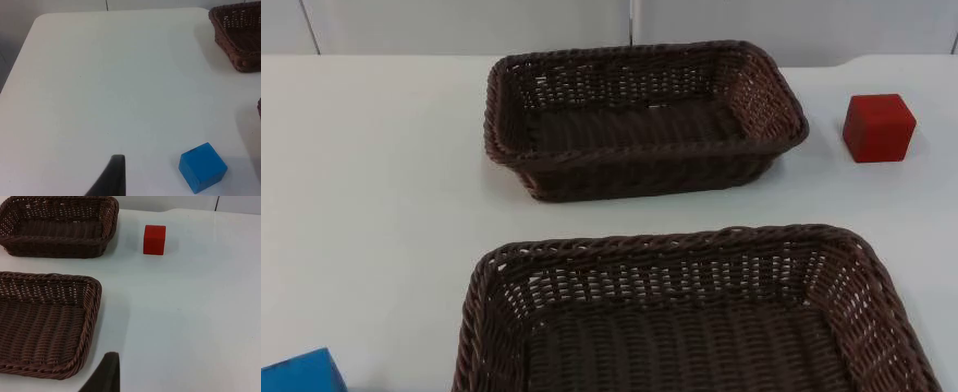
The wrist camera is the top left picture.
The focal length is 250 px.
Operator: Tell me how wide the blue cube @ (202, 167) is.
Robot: Approximately 6.7 centimetres.
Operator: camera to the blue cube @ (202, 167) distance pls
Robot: Approximately 37.1 centimetres.
